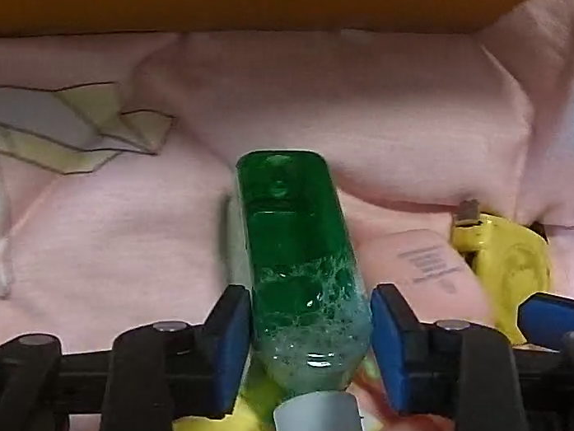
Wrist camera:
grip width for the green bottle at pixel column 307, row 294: 2.8 cm
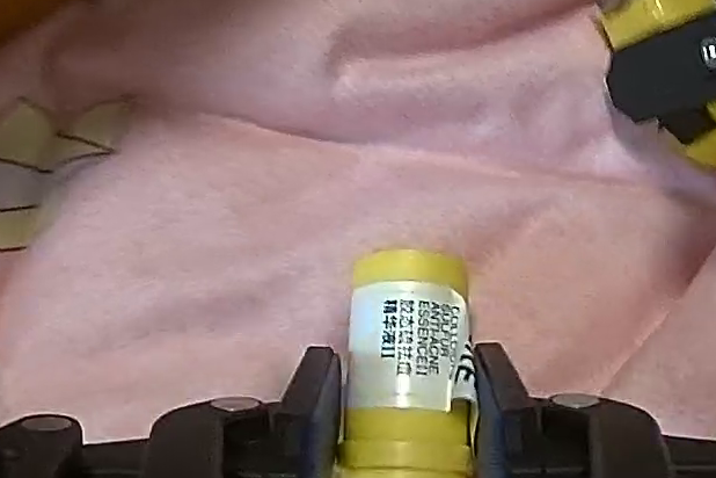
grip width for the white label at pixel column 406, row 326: 1.9 cm
